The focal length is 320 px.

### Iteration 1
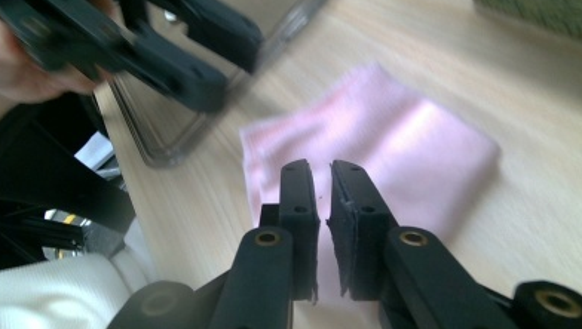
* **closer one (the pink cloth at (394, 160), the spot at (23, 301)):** the pink cloth at (394, 160)
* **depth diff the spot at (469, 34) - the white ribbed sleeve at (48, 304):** -122 mm
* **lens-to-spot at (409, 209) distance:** 131 mm

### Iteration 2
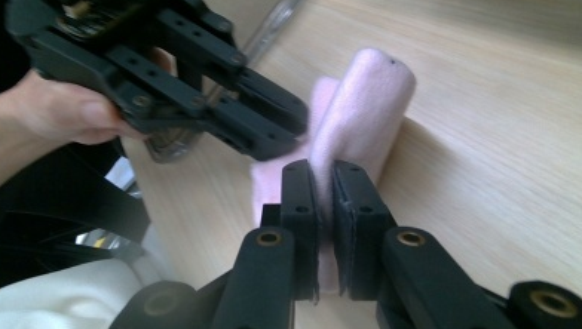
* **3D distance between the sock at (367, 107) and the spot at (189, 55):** 111 mm
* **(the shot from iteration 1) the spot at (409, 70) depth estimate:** 162 mm
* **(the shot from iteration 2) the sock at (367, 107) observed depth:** 93 mm
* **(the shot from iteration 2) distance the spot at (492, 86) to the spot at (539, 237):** 61 mm
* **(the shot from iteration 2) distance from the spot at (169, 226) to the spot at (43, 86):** 107 mm
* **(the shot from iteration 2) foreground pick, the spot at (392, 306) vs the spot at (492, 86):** the spot at (392, 306)
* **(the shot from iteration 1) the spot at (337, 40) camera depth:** 193 mm
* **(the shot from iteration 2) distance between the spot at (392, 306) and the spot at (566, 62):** 114 mm
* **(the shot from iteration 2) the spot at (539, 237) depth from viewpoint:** 103 mm
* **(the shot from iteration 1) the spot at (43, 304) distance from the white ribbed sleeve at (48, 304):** 4 mm
